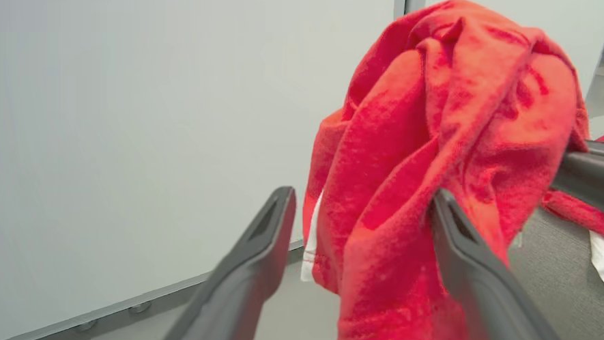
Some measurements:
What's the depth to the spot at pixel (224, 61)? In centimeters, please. It's 56.8 centimeters away.
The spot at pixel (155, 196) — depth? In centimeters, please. Somewhere near 60.2 centimeters.
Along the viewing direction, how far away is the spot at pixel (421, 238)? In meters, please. Estimated at 0.097 meters.
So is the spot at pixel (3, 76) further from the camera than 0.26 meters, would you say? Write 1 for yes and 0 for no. 1
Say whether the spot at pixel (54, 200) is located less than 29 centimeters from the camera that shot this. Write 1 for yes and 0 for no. 0
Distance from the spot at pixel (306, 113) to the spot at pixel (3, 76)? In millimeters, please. About 437 millimeters apart.
